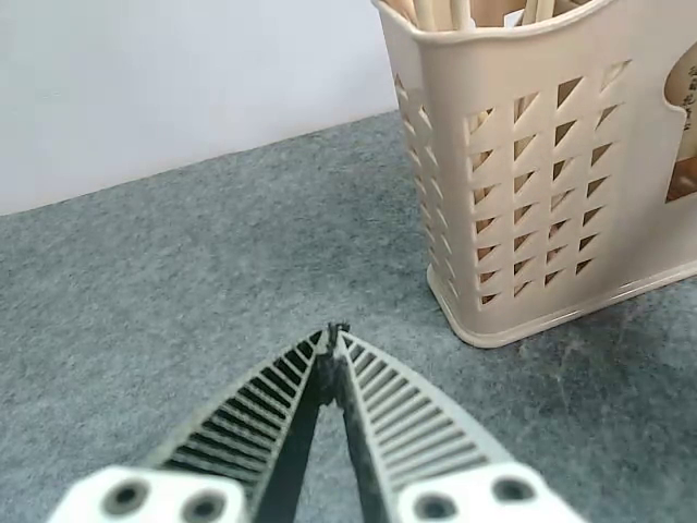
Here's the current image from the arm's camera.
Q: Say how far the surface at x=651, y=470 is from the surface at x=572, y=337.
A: About 2.7 inches
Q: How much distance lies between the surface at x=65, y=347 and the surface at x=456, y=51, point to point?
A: About 12.2 inches
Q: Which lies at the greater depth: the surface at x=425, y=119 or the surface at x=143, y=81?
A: The surface at x=143, y=81
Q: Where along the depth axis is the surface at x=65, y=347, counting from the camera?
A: About 12.9 inches
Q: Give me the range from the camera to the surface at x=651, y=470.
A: About 7.6 inches
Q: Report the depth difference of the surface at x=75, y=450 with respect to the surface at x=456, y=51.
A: About 4.7 inches
